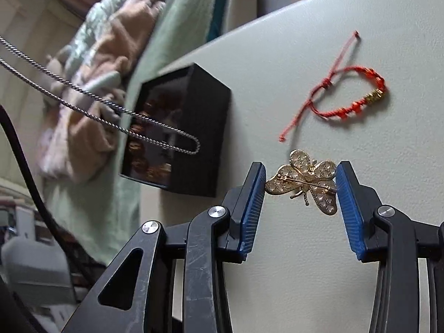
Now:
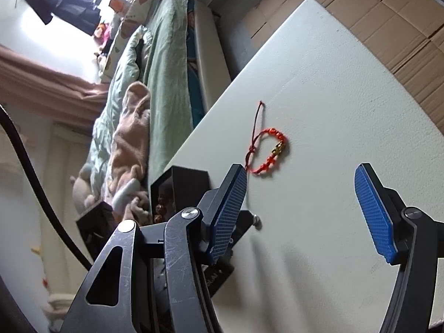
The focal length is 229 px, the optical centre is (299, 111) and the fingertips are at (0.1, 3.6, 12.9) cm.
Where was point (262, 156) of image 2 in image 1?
[340, 98]
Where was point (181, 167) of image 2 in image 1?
[203, 71]
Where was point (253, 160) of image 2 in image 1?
[322, 97]
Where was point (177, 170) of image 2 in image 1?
[196, 73]
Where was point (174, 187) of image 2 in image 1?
[185, 93]
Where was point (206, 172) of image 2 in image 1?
[229, 90]
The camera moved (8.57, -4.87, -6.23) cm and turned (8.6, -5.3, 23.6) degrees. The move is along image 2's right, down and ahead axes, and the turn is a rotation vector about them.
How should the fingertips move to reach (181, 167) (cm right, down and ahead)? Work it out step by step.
Match in image 1: (203, 71)
Lens distortion: too large to triangulate
Depth ~ 27.8 cm
Right of the camera ~ -16.2 cm
Down from the camera ~ 7.8 cm
From the fingertips = (right, down, depth) - fingertips = (-16.2, 7.8, 27.8) - (0.1, 3.6, 12.9) = (-16.3, 4.2, 14.9) cm
Is that point where the fingertips would close? no
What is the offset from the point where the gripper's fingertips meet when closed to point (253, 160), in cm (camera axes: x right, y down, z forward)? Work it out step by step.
Match in image 1: (322, 97)
Lens distortion: small
Without the rotation = (322, 97) rotated by (-8.6, 5.3, -23.6) degrees = (342, 118)
Disparity in x = 342 - 253 = 89 px
Pixels from centre = 342 - 299 = 43 px
Depth = (focal length * move right - pixels from centre * move ahead) / disparity = (229 * 8.57 - 43 * (-6.23)) / 89 = (1962.53 - (-267.89)) / 89 = 2230.42 / 89 = 25.1 cm
Right of the camera ~ -5.2 cm
Down from the camera ~ 5.6 cm
From the fingertips = (right, down, depth) - fingertips = (-5.2, 5.6, 25.1) - (0.1, 3.6, 12.9) = (-5.3, 2.0, 12.2) cm
Is that point where the fingertips would close? no
